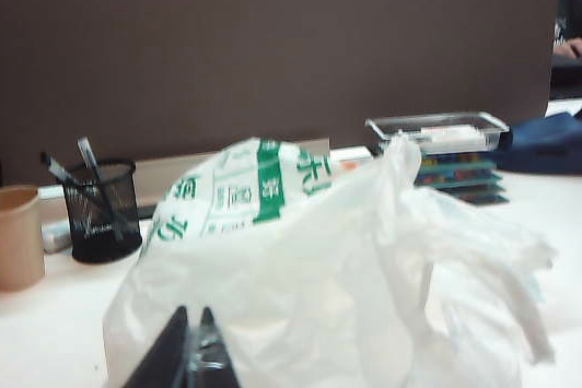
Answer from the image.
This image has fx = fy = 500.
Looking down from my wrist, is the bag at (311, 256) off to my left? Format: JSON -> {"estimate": false}
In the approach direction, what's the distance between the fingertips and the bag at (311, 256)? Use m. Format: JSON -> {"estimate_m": 0.186}
